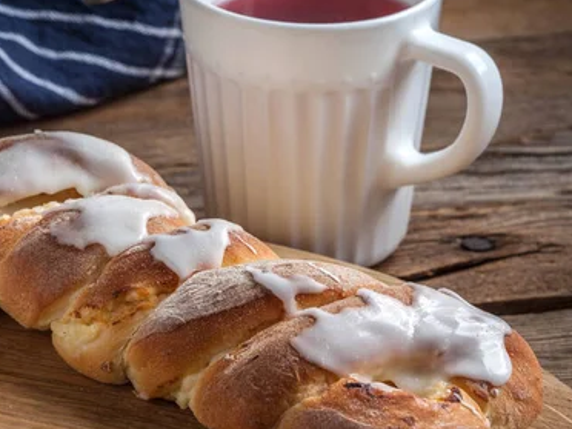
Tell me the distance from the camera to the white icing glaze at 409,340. approximately 18.8 in
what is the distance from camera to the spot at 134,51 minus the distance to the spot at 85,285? approximately 6.8 in
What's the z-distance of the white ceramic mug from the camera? approximately 21.7 in
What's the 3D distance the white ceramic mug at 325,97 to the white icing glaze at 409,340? approximately 4.0 in
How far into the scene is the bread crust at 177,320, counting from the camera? approximately 19.2 in
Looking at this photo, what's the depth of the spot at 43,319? approximately 20.6 in
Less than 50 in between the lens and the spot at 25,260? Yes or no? yes
